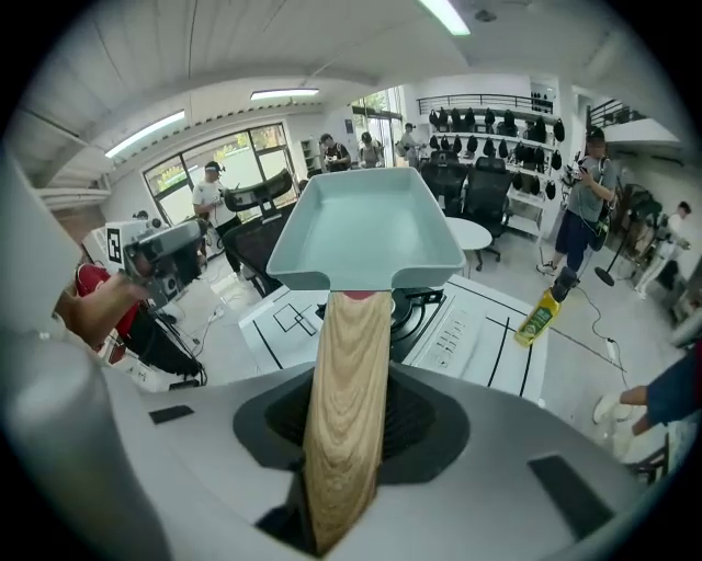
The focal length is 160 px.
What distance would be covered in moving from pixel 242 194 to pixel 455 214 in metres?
1.99

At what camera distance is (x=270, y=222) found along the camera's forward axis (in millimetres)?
713

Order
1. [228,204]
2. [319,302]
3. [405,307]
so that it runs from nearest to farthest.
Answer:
1. [405,307]
2. [319,302]
3. [228,204]

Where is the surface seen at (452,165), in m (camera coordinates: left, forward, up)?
(-1.016, 1.359, 1.183)

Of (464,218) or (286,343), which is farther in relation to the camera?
(464,218)

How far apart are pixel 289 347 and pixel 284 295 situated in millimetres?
219

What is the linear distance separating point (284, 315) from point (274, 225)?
482 mm

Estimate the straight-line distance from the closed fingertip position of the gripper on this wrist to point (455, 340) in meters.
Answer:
0.25

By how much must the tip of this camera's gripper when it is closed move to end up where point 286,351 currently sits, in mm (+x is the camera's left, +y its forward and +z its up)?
(164, 288, -127)

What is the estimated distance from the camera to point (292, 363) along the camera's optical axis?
14.46 inches

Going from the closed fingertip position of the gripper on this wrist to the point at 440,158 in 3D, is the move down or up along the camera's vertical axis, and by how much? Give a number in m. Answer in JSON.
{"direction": "up", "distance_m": 1.318}

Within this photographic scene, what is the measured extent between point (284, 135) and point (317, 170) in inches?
80.52

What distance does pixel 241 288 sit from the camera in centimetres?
208.8

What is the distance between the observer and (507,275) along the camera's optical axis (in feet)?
4.72

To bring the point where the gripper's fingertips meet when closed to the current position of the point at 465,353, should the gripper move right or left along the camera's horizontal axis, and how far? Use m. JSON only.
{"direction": "right", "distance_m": 0.202}

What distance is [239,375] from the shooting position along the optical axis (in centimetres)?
117.3

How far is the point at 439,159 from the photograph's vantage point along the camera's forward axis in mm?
1386

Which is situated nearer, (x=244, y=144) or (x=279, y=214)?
(x=279, y=214)

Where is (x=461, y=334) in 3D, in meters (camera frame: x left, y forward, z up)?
(-0.199, 0.268, -0.099)

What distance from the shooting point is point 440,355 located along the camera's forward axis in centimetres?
25.0

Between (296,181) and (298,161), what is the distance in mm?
629

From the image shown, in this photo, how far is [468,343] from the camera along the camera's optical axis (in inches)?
10.03

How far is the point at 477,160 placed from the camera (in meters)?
1.39

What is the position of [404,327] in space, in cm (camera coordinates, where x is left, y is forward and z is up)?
(-9.8, 30.8, -8.9)

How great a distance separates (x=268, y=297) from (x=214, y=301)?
216.2cm

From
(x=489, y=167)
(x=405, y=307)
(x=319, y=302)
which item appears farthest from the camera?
(x=489, y=167)

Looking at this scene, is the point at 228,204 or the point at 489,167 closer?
the point at 228,204
